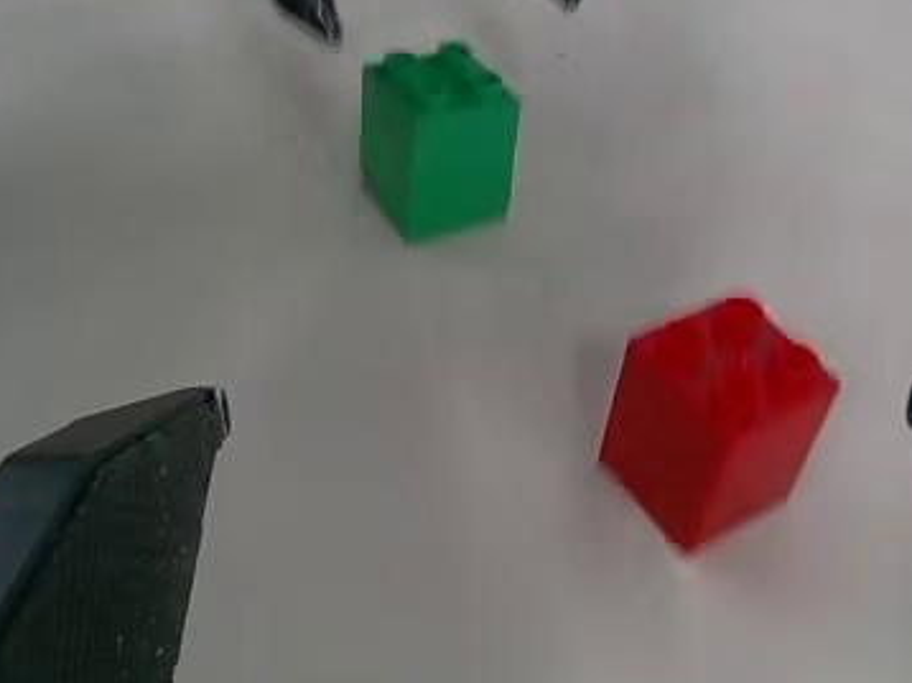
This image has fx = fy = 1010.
Operator: I'd like to know the width of the red cube seen at 717,421. Use mm.
Robot: 48
Operator: distance camera the red cube seen at 717,421
Use mm.
Robot: 189
